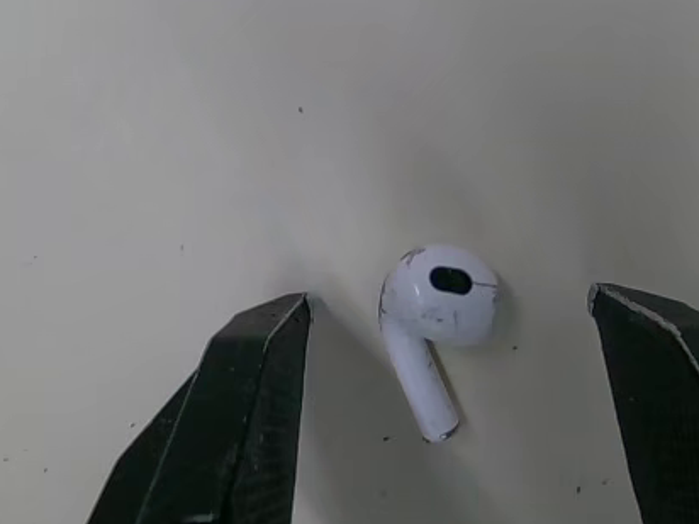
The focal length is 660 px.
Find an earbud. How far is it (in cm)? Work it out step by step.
Position in the image: (440, 294)
Opposite edges: (406, 395), (457, 248)
Span in pixels = √((457 − 406)² + (395 − 248)²) = 156 px
True span ≈ 2.4 cm
Distance from the camera = focal length × true span / span in pixels = 660 × 2.4 / 156 = 10.2 cm
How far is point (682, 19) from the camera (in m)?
0.101
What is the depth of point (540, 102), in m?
0.102
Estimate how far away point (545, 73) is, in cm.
10.1
